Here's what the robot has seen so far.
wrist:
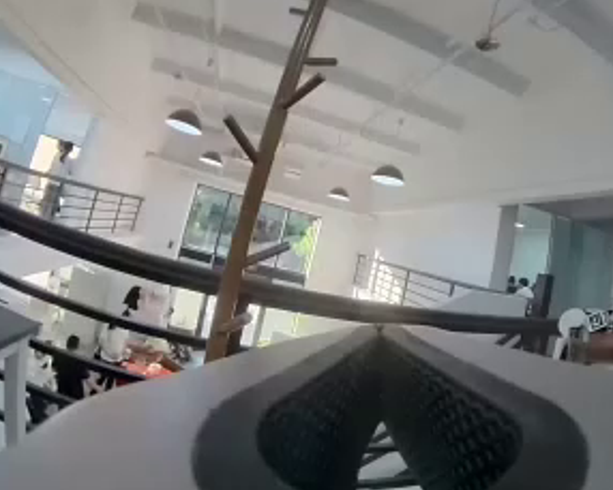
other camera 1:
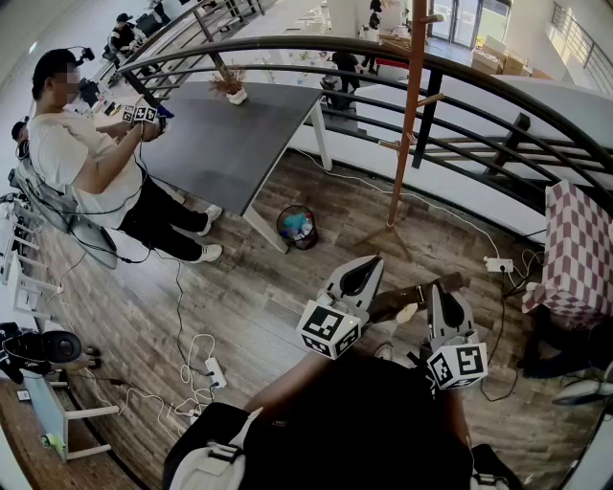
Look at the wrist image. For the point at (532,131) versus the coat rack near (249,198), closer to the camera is the coat rack near (249,198).
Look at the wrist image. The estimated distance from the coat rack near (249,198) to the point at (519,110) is 451 cm.
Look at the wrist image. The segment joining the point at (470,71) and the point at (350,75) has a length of 178 cm.
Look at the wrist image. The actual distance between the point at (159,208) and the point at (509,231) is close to 647 cm.
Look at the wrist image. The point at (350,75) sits 421 cm from the camera.
